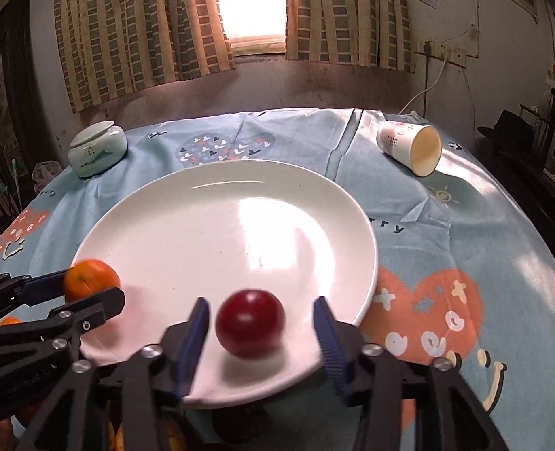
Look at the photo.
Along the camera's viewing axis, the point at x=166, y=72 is 0.706 meters out.
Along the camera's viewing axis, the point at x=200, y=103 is 0.947 meters out.
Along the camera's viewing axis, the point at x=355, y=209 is 0.203 meters out.
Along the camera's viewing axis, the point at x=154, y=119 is 0.992 meters out.
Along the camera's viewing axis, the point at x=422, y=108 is 0.828 meters out.
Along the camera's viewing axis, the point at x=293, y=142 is 0.371 meters out.
